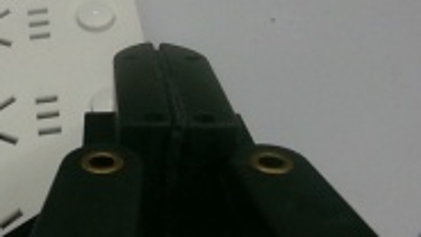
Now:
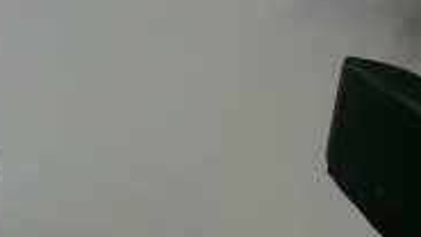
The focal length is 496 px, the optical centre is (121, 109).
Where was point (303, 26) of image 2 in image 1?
out of view
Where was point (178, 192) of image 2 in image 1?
out of view
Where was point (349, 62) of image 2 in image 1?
on the gripper
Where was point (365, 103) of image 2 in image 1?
on the gripper
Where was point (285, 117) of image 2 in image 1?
out of view
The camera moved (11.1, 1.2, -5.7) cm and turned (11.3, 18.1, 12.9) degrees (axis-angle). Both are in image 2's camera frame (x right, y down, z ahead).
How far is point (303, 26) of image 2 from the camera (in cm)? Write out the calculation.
In image 1: out of view, so can't triangulate
Depth by eye ≈ 39.7 cm
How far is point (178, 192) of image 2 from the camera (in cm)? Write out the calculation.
In image 1: out of view, so can't triangulate
Depth by eye ≈ 26.8 cm
